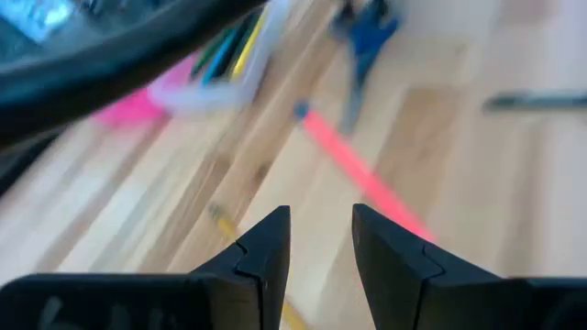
The camera is separated from the yellow pencil at [290, 314] by 19 centimeters.
The in-plane displacement between the gripper axis and the yellow pencil at [290, 314] amounts to 1 centimeter left and 10 centimeters down.
